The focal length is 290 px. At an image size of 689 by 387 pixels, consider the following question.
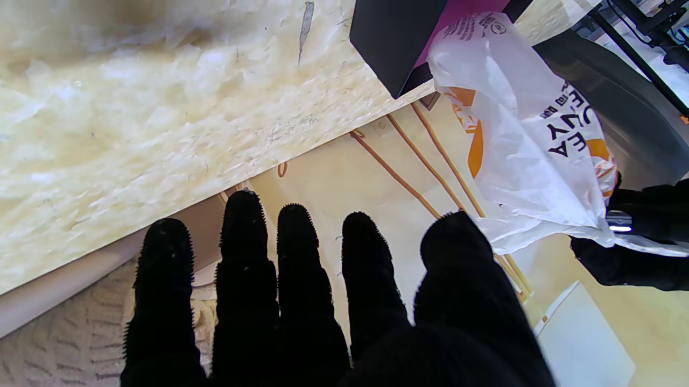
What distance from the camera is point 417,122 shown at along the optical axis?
1.978 ft

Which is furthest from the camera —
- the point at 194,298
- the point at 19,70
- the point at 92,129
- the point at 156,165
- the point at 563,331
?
the point at 563,331

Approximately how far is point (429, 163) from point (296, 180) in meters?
0.266

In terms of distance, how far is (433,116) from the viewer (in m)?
0.614

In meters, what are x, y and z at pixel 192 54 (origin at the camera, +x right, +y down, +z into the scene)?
(-0.093, -0.092, 0.196)

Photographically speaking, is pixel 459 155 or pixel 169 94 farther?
pixel 459 155

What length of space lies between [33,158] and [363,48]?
261 mm

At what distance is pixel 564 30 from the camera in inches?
31.31

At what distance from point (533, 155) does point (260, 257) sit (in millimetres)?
173

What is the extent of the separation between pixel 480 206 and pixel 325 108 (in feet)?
1.163

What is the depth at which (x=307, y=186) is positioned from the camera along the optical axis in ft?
1.543

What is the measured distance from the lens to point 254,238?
104 mm

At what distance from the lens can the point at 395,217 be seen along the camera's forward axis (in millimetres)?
498

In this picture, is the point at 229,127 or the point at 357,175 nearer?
the point at 229,127

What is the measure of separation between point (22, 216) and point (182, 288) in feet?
0.836

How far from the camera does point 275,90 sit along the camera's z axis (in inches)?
11.29

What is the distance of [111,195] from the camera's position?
28.4cm

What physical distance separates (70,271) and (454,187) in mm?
588

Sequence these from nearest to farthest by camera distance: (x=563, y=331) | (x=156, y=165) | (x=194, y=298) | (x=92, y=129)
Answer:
(x=92, y=129) < (x=156, y=165) < (x=194, y=298) < (x=563, y=331)

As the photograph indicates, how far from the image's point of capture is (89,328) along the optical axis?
1.033 feet

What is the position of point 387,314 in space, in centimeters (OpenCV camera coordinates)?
(1.9, 4.2, 10.1)

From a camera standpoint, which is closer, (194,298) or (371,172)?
(194,298)

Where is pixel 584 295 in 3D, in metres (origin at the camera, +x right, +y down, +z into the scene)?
(0.448, 0.183, 0.514)
